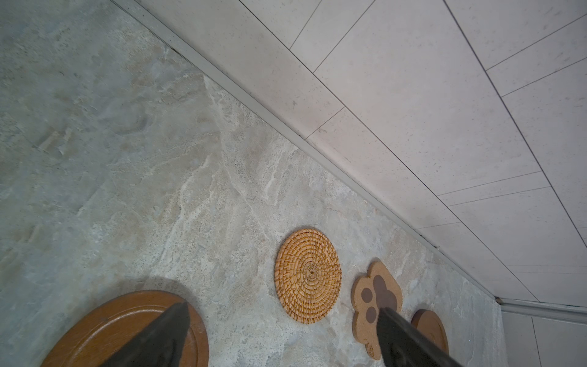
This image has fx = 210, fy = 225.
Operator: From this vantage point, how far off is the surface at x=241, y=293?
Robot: The depth is 22.1 centimeters.
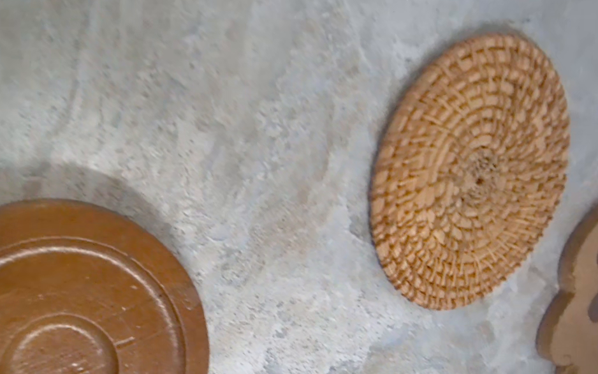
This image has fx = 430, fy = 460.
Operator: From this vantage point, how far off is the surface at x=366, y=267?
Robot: The depth is 20.1 centimeters.
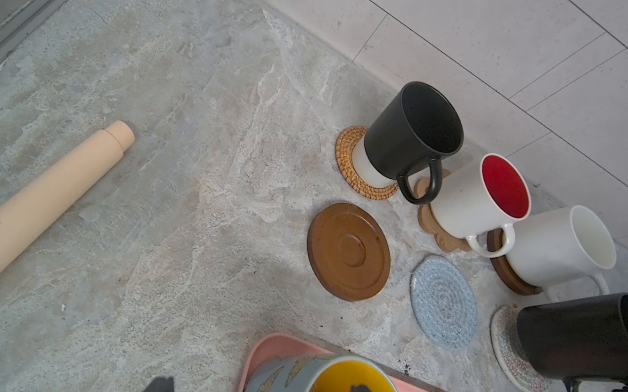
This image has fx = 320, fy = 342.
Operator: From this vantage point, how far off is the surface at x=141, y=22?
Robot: The depth is 37.2 centimeters.
